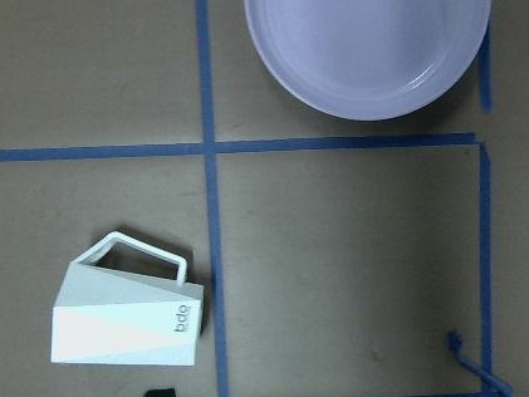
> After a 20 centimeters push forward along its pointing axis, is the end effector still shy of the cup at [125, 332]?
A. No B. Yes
B
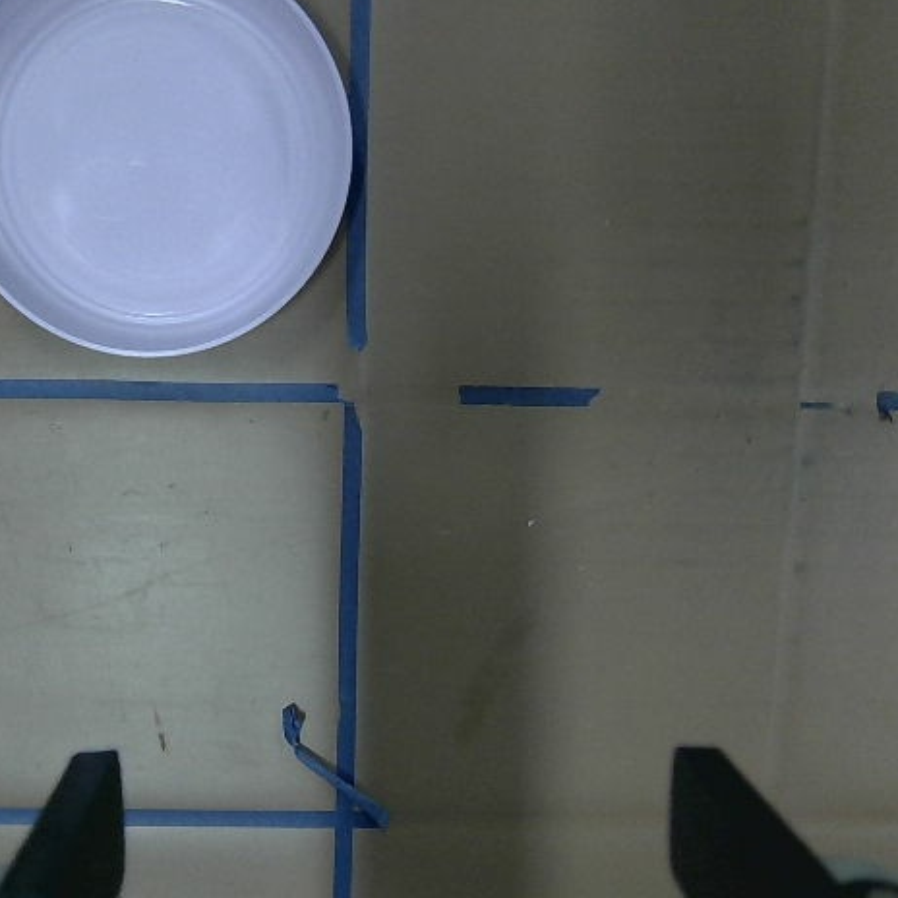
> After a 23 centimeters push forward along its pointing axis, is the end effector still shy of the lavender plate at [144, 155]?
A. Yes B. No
A
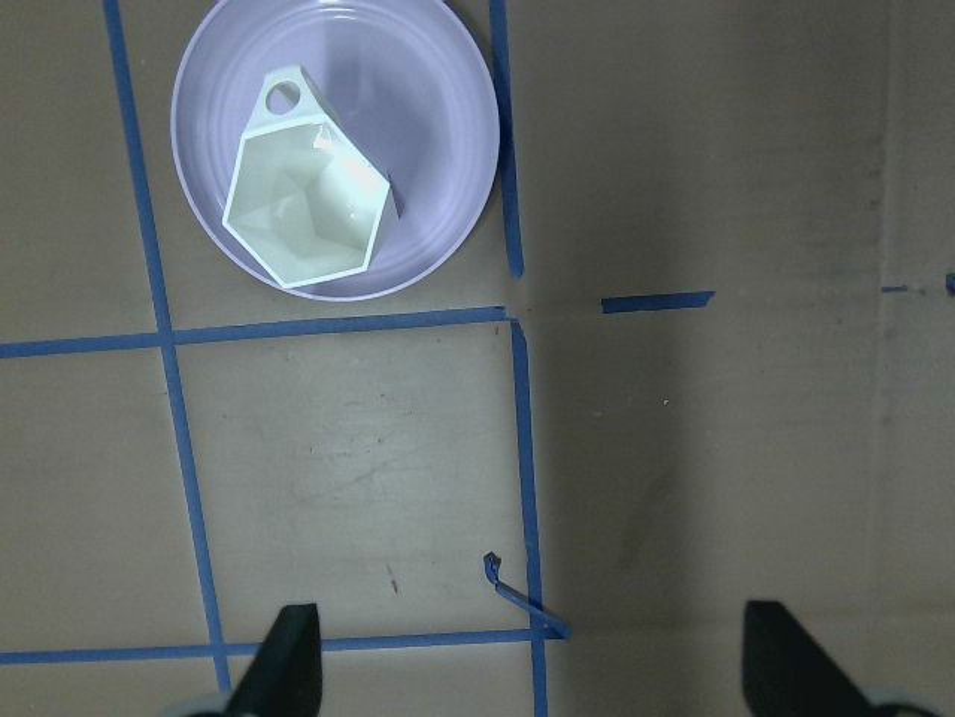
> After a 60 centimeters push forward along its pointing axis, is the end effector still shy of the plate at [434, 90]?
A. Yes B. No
B
